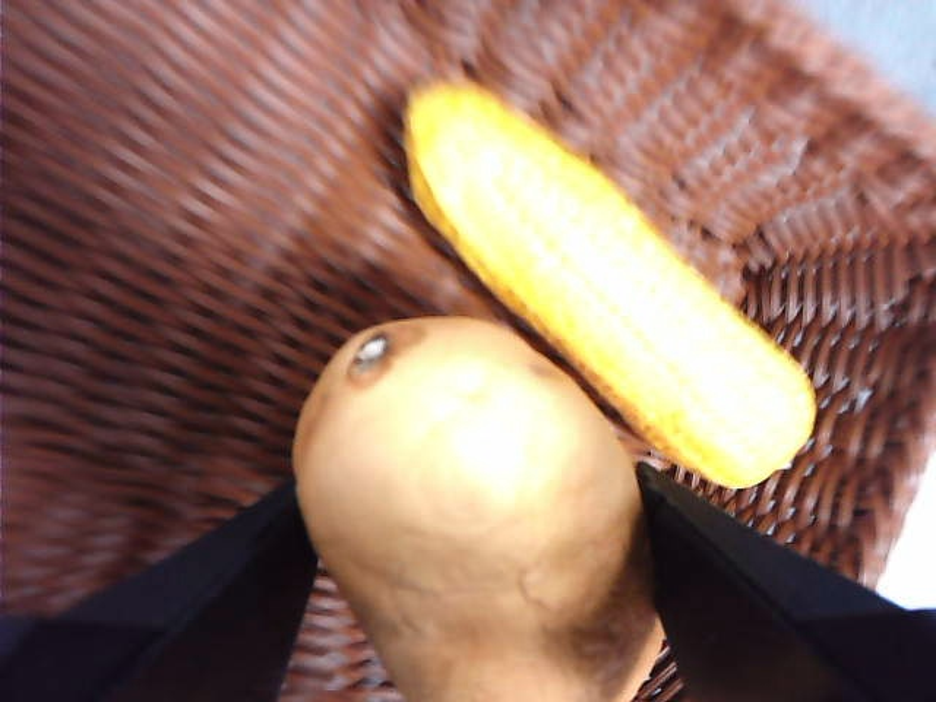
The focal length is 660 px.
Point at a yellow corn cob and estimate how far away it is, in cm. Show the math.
Location: (550, 234)
Edge pixels: (411, 99), (785, 464)
Size in pixels = √((785 − 411)² + (464 − 99)²) = 523 px
Physical size ≈ 13.6 cm
Distance = focal length × physical size / size in pixels = 660 × 13.6 / 523 = 17.2 cm
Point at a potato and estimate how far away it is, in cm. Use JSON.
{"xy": [470, 497], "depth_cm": 8.9}
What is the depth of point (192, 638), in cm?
8.2
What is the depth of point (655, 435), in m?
0.178
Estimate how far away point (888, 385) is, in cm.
18.3
